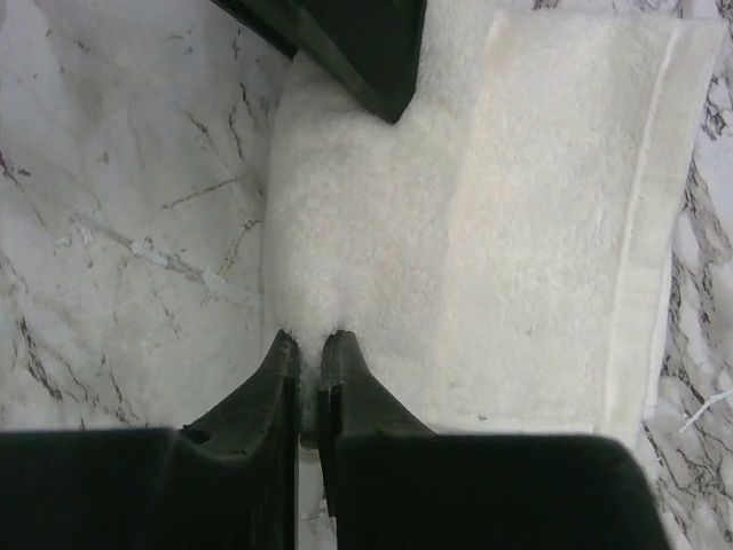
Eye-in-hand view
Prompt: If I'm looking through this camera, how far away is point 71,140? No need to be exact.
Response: About 0.17 m

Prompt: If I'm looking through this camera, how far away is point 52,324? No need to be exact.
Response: About 0.16 m

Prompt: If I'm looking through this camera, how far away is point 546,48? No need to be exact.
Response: About 0.18 m

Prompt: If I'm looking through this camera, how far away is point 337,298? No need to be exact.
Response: About 0.14 m

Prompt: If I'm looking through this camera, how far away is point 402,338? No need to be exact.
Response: About 0.16 m

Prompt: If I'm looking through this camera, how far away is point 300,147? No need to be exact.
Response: About 0.15 m

